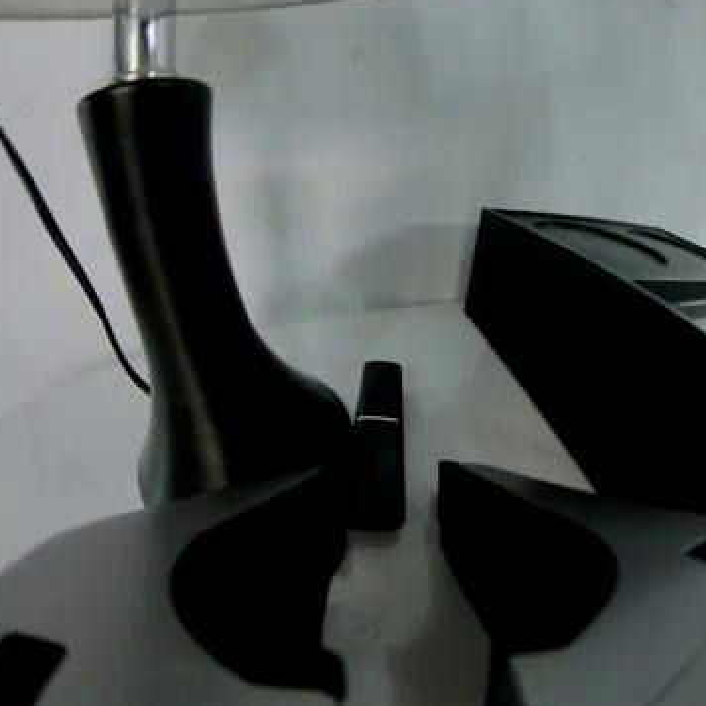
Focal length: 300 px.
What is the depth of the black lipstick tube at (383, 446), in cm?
11.4
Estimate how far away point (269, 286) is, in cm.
20.5
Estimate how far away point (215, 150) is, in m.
0.152
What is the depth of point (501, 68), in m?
0.159
